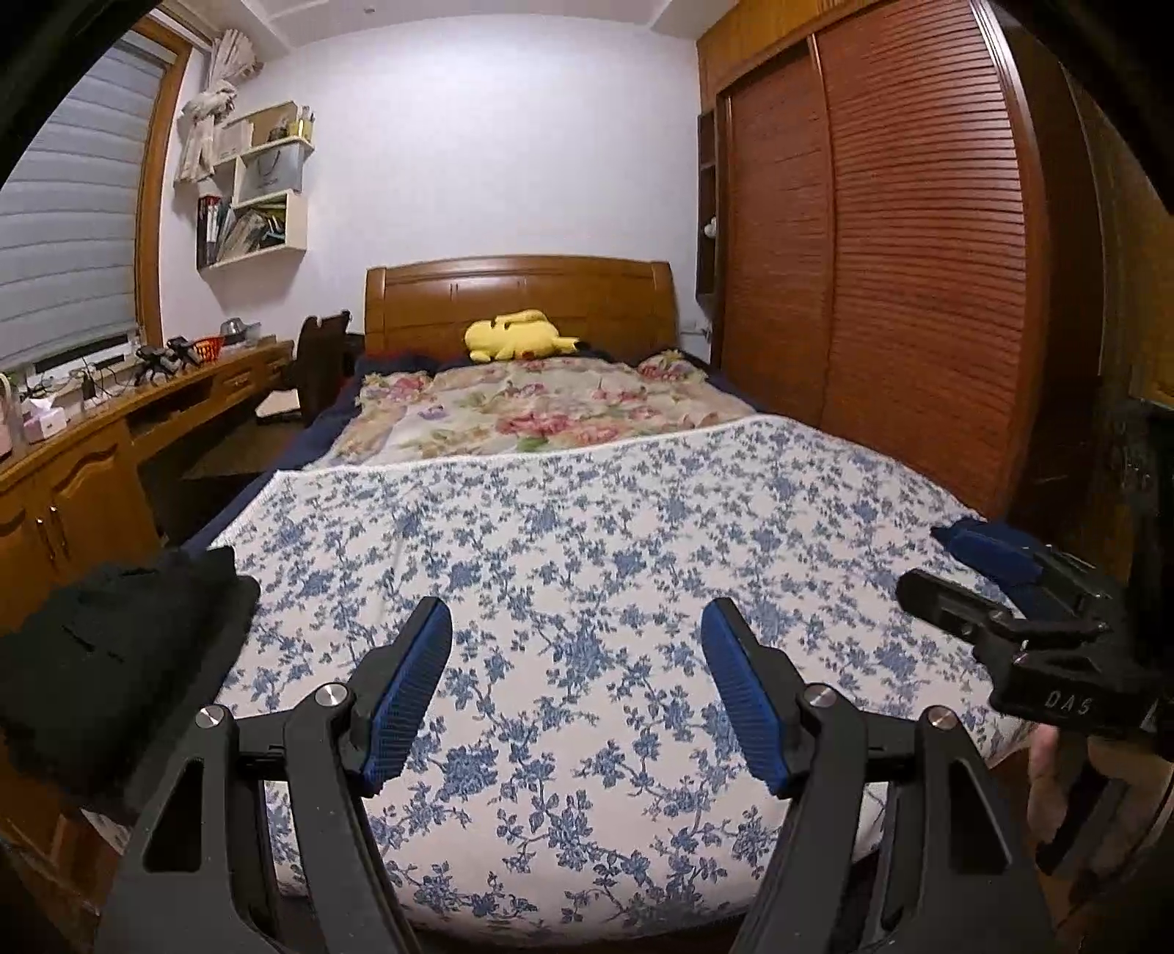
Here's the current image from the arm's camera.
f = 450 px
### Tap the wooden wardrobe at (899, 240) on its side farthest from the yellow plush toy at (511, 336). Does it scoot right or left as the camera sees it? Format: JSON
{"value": "left"}

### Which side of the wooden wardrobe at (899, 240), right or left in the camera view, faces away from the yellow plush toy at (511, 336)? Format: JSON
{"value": "right"}

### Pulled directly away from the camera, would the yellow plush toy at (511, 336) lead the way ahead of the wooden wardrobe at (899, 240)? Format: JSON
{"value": "yes"}

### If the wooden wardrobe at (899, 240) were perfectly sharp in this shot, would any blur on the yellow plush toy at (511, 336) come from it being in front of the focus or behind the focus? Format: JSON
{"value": "behind the focus"}

